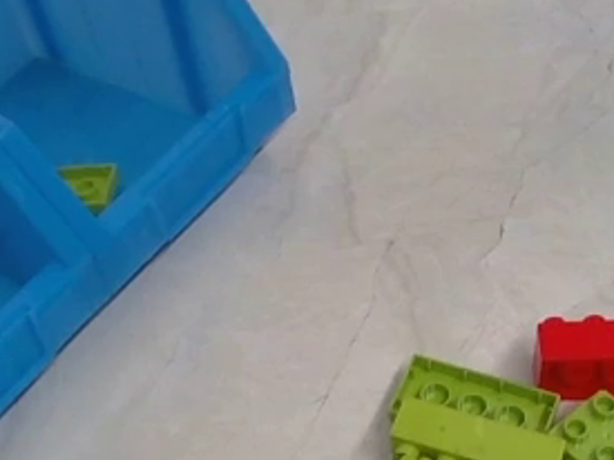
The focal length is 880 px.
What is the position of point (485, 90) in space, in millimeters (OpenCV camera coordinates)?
(101, -79, 524)

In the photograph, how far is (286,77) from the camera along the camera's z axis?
478 mm

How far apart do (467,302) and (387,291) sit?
3.9 cm

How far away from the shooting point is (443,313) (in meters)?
0.42

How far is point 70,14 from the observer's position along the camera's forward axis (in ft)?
1.82

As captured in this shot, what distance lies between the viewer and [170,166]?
435 millimetres

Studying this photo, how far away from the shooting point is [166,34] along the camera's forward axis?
507mm

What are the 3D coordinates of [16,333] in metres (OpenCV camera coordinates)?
(-0.129, 0.046, 0.379)

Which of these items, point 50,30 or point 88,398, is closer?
point 88,398

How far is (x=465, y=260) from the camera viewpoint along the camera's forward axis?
439 millimetres

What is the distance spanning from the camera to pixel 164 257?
0.47m

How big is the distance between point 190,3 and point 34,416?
0.23m

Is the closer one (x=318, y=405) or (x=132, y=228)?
(x=318, y=405)

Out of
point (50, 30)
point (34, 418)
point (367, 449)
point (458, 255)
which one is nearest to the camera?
point (367, 449)

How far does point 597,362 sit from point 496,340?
0.179ft

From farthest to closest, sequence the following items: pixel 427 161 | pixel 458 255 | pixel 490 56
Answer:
pixel 490 56, pixel 427 161, pixel 458 255

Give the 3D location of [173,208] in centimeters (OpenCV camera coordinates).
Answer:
(-6.8, -1.0, 44.2)

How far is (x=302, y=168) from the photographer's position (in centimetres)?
50.1

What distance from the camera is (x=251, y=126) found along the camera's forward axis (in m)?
0.47

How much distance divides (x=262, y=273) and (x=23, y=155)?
0.440 ft

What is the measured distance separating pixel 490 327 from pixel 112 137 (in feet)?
0.86

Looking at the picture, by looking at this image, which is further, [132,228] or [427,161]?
[427,161]

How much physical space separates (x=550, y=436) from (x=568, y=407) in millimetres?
46
